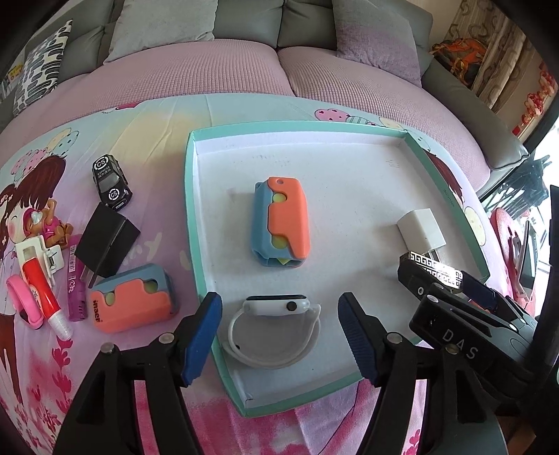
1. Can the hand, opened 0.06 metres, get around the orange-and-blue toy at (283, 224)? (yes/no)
Yes
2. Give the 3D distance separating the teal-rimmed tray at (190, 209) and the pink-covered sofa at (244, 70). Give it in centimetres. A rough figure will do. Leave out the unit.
38
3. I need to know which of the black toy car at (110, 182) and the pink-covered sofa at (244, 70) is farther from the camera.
pink-covered sofa
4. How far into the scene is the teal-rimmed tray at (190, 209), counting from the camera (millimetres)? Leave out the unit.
140
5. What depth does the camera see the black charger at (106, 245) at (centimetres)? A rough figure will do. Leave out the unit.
12
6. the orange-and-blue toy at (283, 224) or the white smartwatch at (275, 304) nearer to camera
white smartwatch
